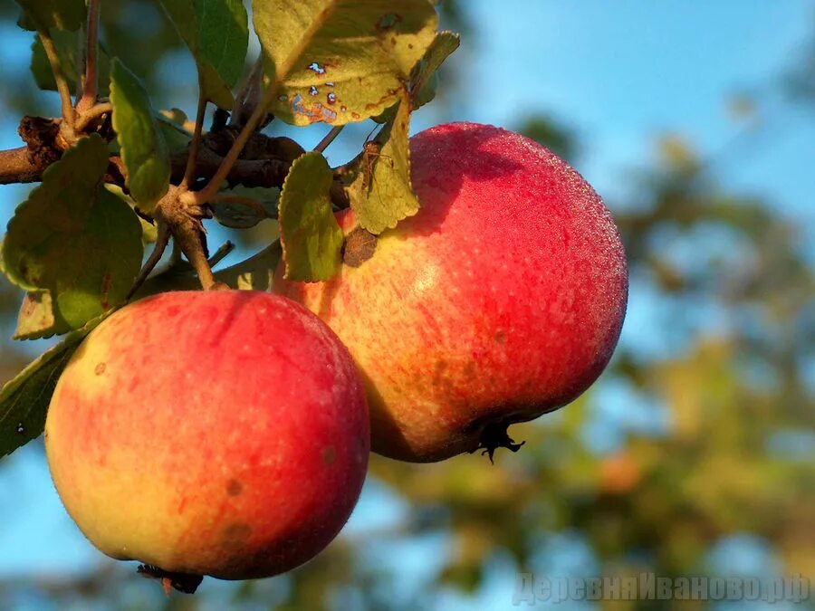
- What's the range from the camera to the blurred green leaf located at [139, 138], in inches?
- Looks like 10.8 in.
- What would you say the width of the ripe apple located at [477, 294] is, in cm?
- Close to 7.4 cm.
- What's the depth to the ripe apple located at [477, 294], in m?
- About 0.303 m from the camera.
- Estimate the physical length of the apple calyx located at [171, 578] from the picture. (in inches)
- I'd put the apple calyx located at [171, 578] at 0.5 in.
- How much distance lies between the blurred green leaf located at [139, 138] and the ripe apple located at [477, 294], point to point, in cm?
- Estimated: 7.7 cm.
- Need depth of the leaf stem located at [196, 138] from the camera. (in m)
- Close to 0.301 m.
